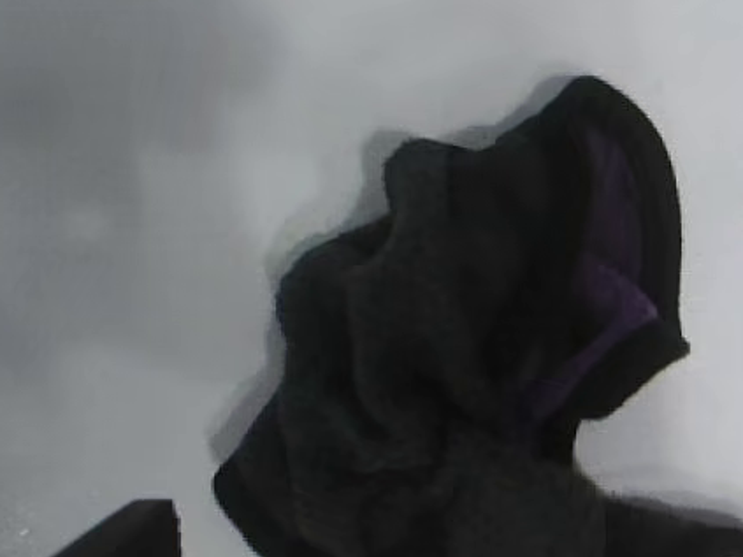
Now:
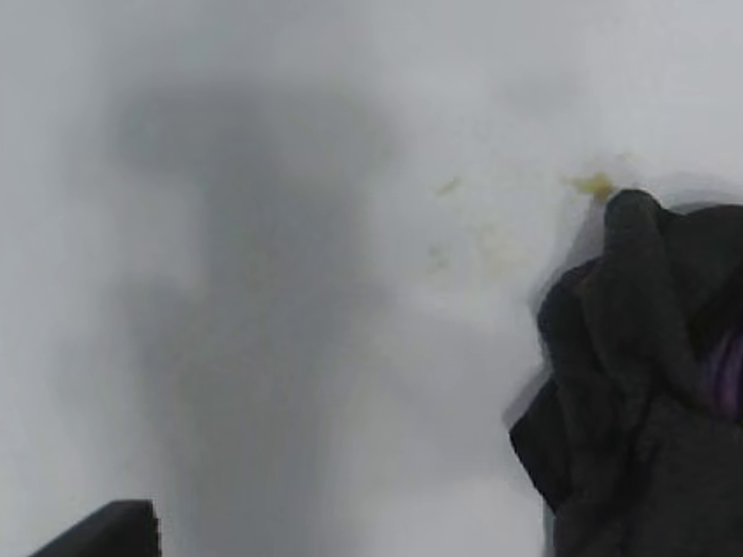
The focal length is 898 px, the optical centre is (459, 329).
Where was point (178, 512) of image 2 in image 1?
out of view
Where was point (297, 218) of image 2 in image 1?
out of view
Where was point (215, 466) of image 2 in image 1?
out of view
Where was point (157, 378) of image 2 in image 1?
out of view
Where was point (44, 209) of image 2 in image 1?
out of view
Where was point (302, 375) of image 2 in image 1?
out of view
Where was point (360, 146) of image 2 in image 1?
out of view
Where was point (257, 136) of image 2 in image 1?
out of view
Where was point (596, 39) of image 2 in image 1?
out of view
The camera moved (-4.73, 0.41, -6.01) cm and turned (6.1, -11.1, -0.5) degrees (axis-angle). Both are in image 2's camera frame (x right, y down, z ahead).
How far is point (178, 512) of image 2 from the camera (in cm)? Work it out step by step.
Match in image 1: out of view, so can't triangulate
Depth by eye ≈ 27.9 cm
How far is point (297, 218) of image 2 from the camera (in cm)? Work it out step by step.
Match in image 1: out of view, so can't triangulate
Depth by eye ≈ 27.5 cm
